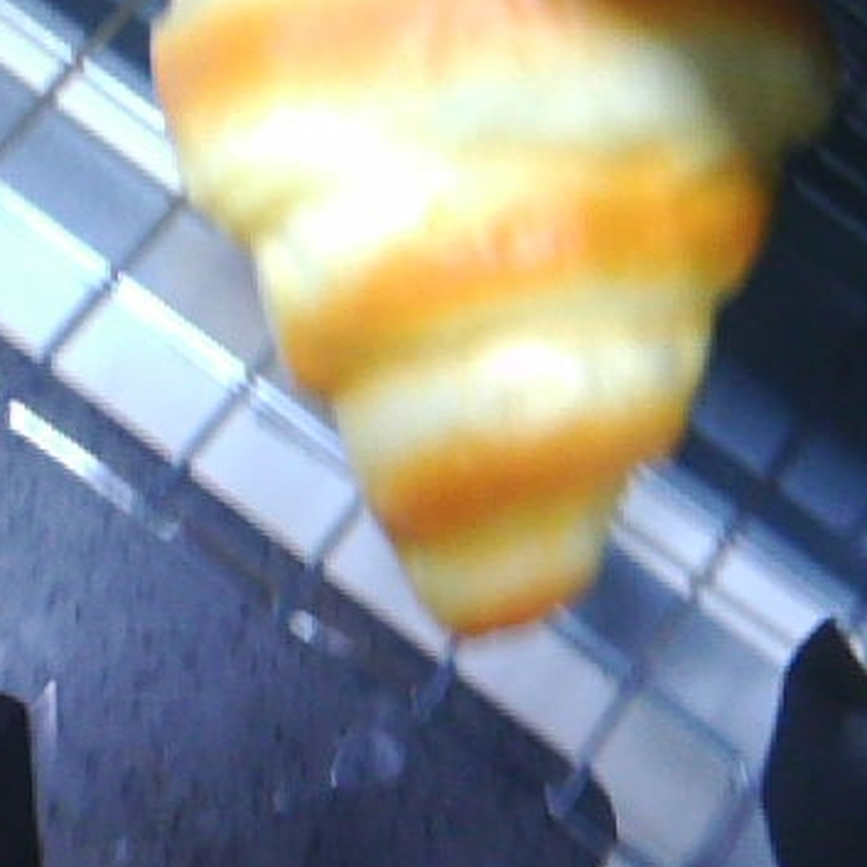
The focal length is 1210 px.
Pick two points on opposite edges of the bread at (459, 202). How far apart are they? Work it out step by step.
Real size ≈ 8.1 cm
Opposite edges: (271, 310), (808, 3)
Apparent size = √((808 − 271)² + (310 − 3)²) = 619 px
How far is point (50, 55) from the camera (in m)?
0.22
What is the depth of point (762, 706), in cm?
21.4
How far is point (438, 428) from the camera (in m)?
0.15
